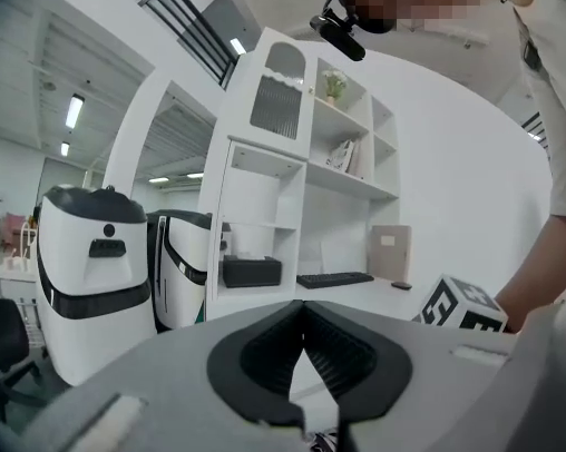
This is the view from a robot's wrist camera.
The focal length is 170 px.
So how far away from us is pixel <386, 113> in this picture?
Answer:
93 centimetres
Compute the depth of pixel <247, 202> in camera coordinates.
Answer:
156 centimetres
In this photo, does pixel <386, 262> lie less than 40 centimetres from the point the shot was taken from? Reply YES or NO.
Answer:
NO
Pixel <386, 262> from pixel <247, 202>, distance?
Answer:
124 centimetres
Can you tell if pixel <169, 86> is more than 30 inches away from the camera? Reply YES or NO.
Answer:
YES
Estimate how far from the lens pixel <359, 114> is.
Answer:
86 centimetres
